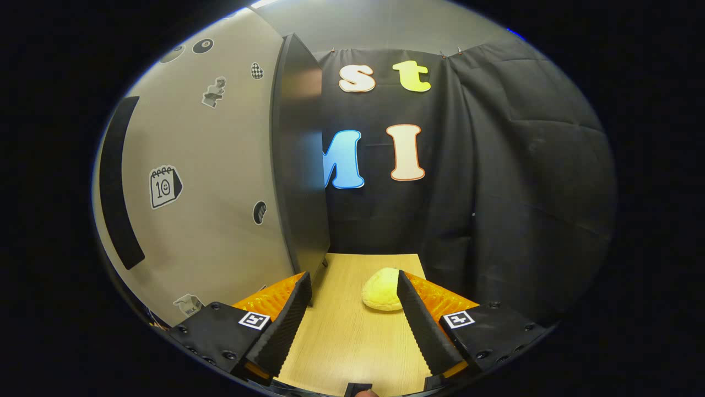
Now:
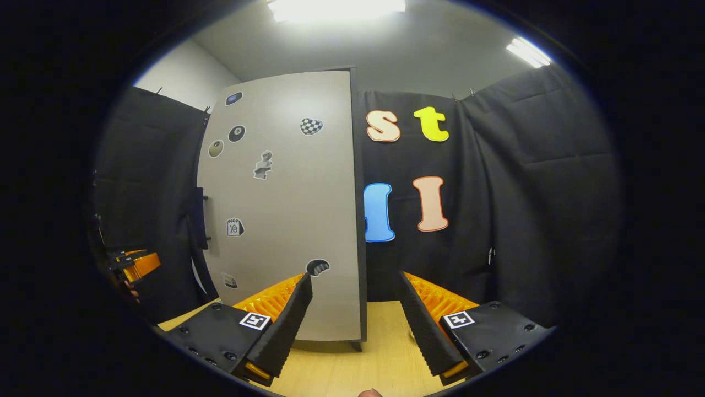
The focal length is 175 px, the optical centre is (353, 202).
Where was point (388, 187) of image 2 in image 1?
[358, 134]
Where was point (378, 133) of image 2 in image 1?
[350, 84]
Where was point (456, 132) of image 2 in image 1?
[441, 85]
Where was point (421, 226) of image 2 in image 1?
[393, 174]
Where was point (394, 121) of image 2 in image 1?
[369, 73]
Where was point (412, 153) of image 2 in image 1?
[388, 102]
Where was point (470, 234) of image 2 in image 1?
[450, 189]
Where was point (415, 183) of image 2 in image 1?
[389, 130]
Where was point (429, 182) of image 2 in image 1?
[404, 130]
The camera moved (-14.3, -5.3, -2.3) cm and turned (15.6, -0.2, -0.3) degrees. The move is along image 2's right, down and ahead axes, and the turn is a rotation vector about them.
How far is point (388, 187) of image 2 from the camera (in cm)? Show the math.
Same point in image 1: (358, 134)
Lens distortion: too large to triangulate
Depth by eye ≈ 84.6 cm
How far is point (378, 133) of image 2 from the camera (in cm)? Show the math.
Same point in image 1: (350, 84)
Lens distortion: too large to triangulate
Depth by eye ≈ 88.2 cm
